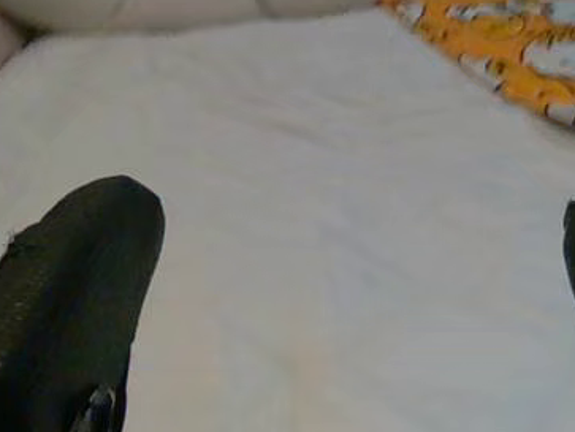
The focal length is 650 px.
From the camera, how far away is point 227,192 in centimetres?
62.8

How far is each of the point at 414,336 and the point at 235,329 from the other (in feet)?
0.394

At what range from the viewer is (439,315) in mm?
448

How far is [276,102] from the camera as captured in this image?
839 millimetres

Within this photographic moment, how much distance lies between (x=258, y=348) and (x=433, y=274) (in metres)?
0.148

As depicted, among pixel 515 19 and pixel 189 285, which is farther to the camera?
pixel 515 19

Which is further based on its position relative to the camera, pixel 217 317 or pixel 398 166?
pixel 398 166

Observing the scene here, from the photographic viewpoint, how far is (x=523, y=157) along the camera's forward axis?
0.653m

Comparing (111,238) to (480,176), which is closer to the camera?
(111,238)

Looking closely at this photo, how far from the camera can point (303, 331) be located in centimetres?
44.4

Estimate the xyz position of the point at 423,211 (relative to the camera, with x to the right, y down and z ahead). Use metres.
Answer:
(0.122, -0.004, 0.574)

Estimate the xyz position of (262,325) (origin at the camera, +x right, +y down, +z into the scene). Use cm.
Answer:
(-1.6, 7.4, 45.1)

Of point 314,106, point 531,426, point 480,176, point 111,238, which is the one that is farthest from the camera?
point 314,106

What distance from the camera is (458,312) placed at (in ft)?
1.478

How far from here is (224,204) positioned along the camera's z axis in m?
0.605

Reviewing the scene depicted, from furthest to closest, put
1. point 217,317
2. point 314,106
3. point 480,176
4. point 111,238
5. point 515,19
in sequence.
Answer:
1. point 515,19
2. point 314,106
3. point 480,176
4. point 217,317
5. point 111,238

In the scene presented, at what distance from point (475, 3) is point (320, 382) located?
977 millimetres

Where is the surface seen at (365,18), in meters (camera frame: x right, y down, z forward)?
(0.144, -0.364, 1.173)

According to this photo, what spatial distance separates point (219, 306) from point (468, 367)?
0.176 metres

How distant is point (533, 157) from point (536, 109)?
0.371 feet

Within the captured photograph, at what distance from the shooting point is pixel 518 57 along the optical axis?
0.902 m

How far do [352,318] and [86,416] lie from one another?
1.259ft

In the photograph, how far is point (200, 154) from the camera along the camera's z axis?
28.07 inches
